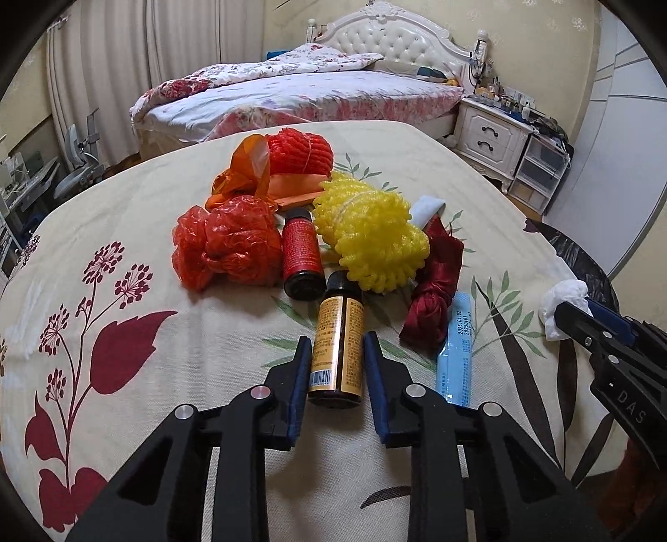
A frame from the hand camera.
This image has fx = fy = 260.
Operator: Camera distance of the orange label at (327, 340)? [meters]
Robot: The camera is 0.110 m from the orange label at (327, 340).
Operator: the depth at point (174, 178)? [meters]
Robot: I'd say 0.254 m.
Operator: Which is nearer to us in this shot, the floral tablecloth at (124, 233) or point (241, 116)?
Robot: Should be the floral tablecloth at (124, 233).
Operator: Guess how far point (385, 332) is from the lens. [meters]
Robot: Around 0.140 m.
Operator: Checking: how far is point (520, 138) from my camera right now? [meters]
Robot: I'd say 1.175 m.
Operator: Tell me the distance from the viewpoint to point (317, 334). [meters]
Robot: Roughly 0.118 m from the viewpoint.
